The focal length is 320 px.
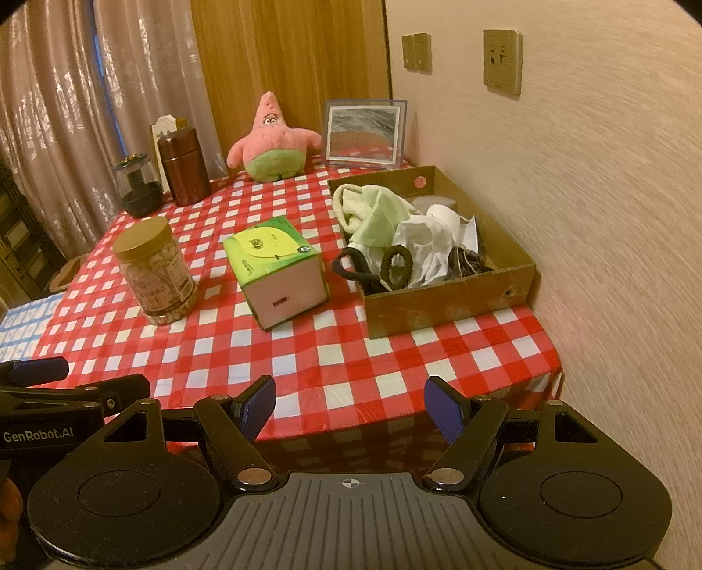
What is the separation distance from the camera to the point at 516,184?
359 millimetres

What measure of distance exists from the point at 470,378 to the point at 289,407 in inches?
7.37

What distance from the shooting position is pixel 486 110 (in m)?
0.373

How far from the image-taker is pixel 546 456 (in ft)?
0.188

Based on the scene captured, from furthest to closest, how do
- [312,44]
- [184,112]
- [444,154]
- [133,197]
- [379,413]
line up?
[184,112], [133,197], [312,44], [444,154], [379,413]

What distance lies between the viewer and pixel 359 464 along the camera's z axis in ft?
1.118

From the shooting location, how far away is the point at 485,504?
0.048 meters

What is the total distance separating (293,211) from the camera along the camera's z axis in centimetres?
63.4

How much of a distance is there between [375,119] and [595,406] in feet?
2.308

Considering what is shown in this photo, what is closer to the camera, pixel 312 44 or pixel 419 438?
pixel 419 438

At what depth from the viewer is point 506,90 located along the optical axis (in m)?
0.302

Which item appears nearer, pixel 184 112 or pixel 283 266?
pixel 283 266

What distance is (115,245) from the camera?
14.60 inches

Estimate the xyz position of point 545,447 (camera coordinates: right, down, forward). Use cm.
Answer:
(4.5, 3.3, 6.1)

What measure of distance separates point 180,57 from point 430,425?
1878 millimetres

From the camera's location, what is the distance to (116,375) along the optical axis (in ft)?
1.209

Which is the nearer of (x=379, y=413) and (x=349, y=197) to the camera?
(x=379, y=413)

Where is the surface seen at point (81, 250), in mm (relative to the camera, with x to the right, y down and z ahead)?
(-1900, -376, 1742)

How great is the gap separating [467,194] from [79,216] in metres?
2.276

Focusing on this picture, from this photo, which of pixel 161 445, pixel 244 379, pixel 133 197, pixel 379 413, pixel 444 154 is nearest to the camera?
pixel 161 445

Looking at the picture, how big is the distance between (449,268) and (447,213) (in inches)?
5.34

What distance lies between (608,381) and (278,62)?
0.936 m

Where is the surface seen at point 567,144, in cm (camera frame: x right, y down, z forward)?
(21.6, -15.7, 24.4)
